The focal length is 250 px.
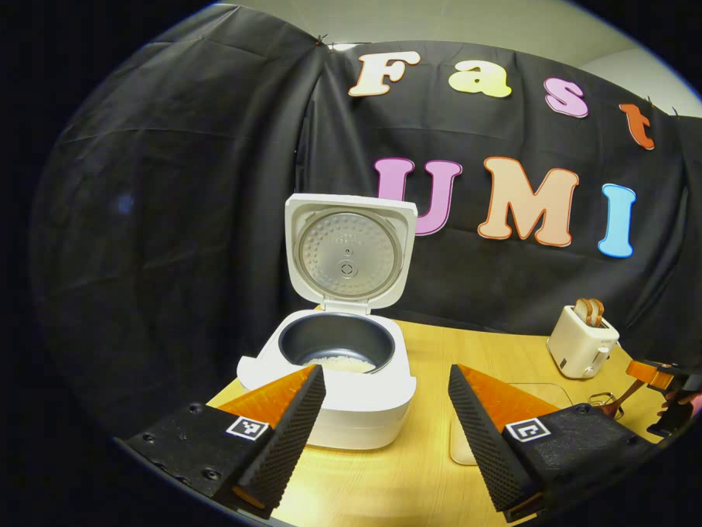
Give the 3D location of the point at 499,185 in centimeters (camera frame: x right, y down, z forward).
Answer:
(43.2, -27.0, 60.6)

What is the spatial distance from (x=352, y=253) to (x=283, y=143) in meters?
0.585

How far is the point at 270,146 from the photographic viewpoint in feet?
2.306

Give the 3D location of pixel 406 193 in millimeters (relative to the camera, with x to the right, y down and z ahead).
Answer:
(175, -263, 763)

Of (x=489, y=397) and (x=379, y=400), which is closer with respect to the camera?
(x=489, y=397)

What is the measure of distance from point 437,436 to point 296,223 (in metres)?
0.484

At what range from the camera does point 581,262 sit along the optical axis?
1.763ft

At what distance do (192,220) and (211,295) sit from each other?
250 mm

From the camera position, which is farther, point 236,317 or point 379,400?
point 236,317

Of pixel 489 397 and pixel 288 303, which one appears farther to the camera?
pixel 288 303

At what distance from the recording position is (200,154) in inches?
19.68

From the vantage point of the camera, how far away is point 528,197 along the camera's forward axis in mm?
574

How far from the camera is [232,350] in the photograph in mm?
732

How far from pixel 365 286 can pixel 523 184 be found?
58.7 centimetres

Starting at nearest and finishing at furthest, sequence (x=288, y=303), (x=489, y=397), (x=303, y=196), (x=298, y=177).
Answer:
(x=489, y=397)
(x=303, y=196)
(x=298, y=177)
(x=288, y=303)

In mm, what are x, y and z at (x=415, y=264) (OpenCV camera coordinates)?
(215, 3, 803)

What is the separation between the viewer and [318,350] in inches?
18.52

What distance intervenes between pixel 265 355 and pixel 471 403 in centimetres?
30.8

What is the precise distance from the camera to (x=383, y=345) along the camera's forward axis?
0.408m

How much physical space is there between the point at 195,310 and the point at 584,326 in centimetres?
99.6

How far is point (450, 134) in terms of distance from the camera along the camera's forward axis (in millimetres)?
636

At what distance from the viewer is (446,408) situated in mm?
374

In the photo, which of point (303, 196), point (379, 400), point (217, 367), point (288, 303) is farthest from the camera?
point (288, 303)
